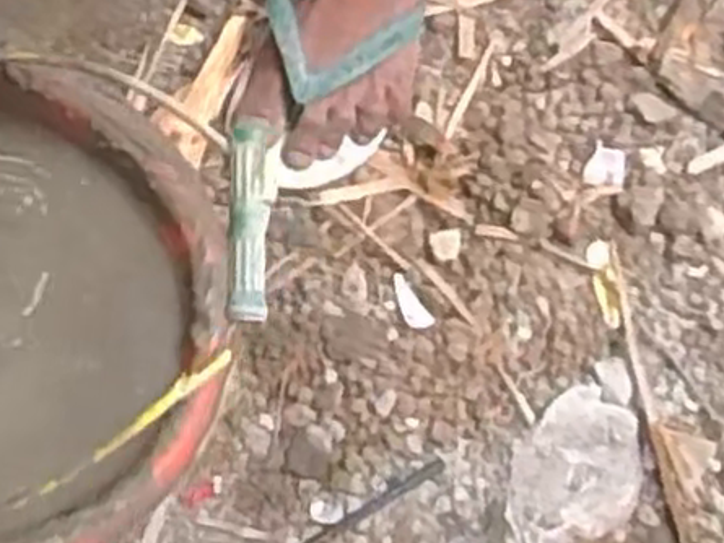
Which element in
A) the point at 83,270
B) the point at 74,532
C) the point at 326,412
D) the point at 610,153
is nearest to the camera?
the point at 74,532

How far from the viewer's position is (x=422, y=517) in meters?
0.74

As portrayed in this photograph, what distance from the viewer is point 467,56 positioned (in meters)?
0.84

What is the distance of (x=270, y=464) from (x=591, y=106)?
0.34m

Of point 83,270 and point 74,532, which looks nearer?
point 74,532

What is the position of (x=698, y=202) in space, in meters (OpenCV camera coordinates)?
(0.232, -0.049, 0.833)

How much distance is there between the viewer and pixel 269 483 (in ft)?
2.41

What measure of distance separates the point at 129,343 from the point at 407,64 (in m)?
0.33

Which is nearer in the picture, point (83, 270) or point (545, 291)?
point (83, 270)

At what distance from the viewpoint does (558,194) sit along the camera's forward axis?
0.82 meters

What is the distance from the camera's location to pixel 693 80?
0.85 metres

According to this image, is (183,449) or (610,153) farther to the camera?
(610,153)

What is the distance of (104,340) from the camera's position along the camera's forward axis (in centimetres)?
57.6

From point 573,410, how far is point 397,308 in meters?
0.13

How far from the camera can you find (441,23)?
84.4 cm

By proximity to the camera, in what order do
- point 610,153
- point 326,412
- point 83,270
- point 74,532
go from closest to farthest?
point 74,532 → point 83,270 → point 326,412 → point 610,153

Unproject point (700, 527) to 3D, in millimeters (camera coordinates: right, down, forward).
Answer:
(211, 160, 774)

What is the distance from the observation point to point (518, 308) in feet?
2.61

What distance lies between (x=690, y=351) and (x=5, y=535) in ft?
1.58

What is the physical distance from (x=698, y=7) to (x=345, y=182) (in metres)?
0.30

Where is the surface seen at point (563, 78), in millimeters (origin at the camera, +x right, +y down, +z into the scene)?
(144, -139, 846)

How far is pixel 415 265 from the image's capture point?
0.79 m

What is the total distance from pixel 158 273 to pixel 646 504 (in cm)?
36.4
